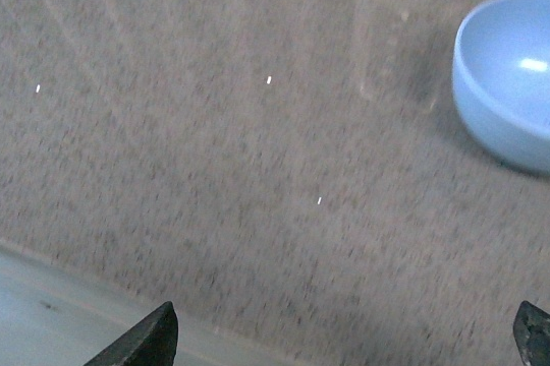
<question>Compute the distance along the gripper's forward axis from the finger tips to the blue bowl at pixel 548,76.
[a] 234 mm
[b] 462 mm</question>
<answer>[a]</answer>
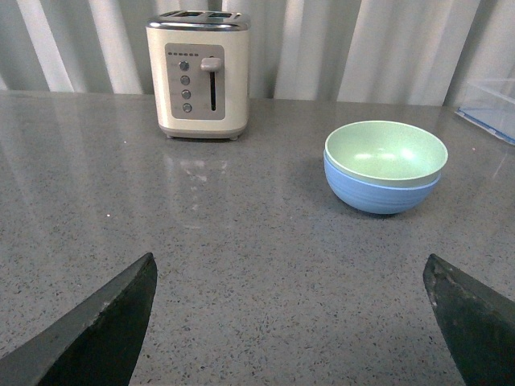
<question>Compute the distance along the gripper's forward axis from the finger tips to the green bowl at pixel 385,153.
[a] 206 mm
[b] 332 mm</question>
<answer>[b]</answer>
